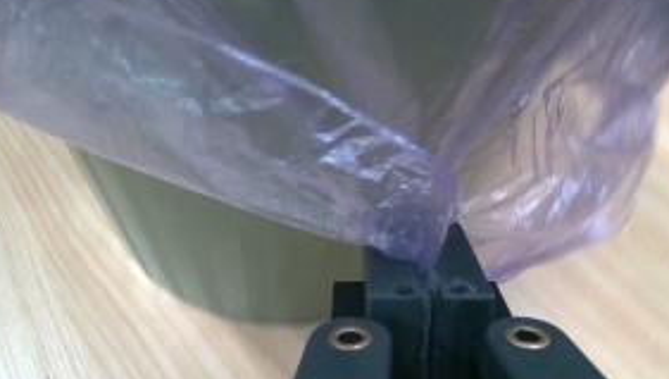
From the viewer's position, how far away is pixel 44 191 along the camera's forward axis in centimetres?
23.8

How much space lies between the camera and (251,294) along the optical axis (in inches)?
7.41

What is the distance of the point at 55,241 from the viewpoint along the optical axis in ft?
0.728

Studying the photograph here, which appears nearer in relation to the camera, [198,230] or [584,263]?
[198,230]

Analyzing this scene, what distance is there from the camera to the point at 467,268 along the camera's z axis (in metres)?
0.084

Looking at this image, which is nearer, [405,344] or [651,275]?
[405,344]

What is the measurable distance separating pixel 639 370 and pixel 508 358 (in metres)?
0.188

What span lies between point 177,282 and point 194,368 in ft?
0.106

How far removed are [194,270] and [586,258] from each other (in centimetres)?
18.2

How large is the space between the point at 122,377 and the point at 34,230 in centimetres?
8.0

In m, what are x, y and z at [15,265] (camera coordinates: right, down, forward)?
(-0.128, 0.031, 0.213)

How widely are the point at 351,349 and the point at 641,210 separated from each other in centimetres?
26.0

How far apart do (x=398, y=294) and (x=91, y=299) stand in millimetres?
167

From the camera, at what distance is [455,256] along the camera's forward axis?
0.088 metres

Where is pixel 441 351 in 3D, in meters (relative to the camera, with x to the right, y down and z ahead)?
(0.016, 0.025, 0.077)

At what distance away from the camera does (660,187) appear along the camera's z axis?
28.2 cm

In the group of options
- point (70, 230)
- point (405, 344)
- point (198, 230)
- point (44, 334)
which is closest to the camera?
point (405, 344)

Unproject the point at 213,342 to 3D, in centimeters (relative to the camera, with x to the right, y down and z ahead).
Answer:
(-4.6, 5.9, 20.0)

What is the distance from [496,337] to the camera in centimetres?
6.8

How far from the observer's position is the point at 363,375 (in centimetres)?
6.2

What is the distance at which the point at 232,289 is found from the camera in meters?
0.187

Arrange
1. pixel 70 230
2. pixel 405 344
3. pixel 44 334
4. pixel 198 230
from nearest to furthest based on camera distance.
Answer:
1. pixel 405 344
2. pixel 198 230
3. pixel 44 334
4. pixel 70 230

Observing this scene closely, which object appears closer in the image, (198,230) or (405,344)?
(405,344)
